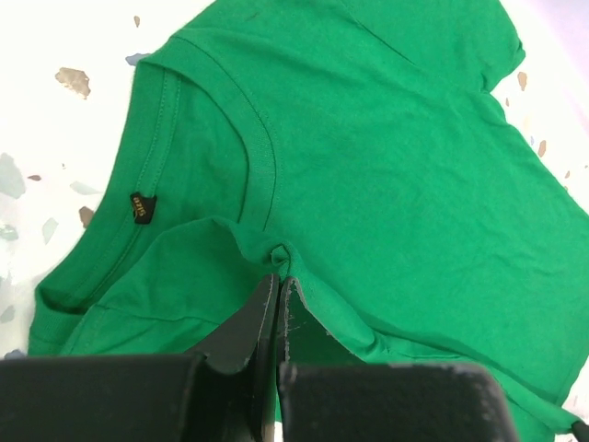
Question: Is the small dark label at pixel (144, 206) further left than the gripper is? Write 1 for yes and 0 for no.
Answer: 1

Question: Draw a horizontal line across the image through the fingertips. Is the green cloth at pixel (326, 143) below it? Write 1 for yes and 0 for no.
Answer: 0

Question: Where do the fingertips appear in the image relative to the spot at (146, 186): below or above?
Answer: below

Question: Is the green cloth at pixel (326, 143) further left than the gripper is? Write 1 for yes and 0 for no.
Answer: 0

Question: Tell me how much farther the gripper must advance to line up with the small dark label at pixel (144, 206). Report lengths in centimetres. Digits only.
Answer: 6.3

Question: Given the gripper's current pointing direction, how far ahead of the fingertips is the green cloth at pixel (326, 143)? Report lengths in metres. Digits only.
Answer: 0.131

